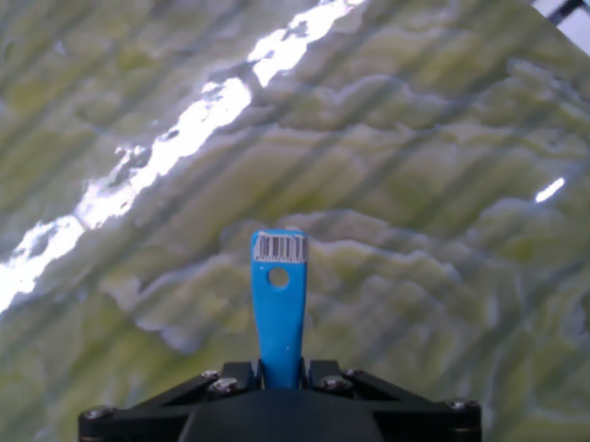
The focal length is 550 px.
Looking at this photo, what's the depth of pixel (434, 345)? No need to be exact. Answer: Roughly 34 cm from the viewpoint.
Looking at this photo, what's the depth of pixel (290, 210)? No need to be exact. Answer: Roughly 37 cm from the viewpoint.
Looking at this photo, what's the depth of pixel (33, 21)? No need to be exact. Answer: Roughly 42 cm from the viewpoint.
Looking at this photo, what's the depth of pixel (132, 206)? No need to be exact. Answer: Roughly 38 cm from the viewpoint.
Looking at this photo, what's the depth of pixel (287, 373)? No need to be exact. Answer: Roughly 16 cm from the viewpoint.
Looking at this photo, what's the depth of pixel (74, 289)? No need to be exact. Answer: Roughly 38 cm from the viewpoint.
